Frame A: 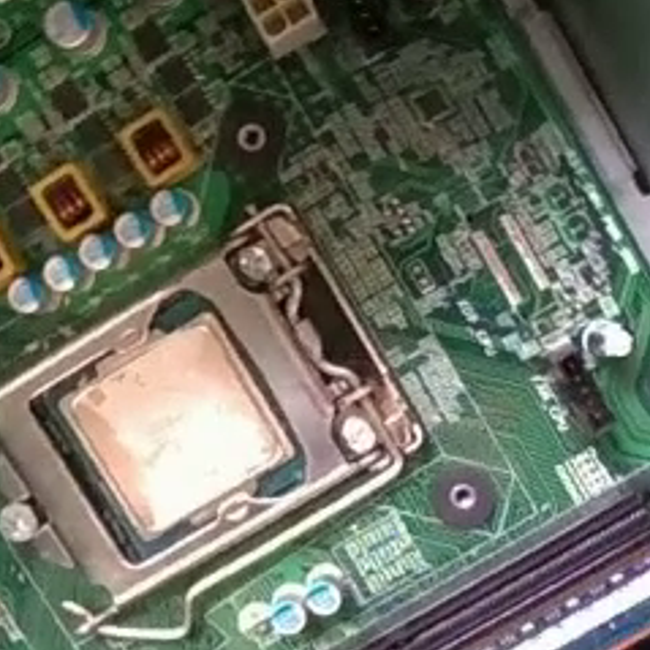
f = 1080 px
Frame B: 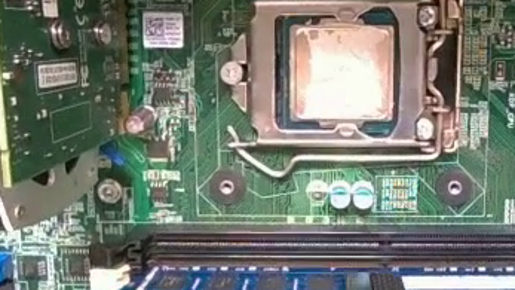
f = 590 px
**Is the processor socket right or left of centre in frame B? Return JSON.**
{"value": "right"}

